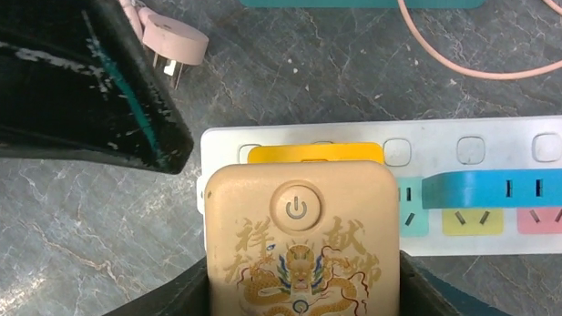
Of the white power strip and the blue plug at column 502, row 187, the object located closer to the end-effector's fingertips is the blue plug.
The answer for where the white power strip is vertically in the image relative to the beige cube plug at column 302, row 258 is up.
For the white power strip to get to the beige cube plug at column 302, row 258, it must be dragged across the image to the left.
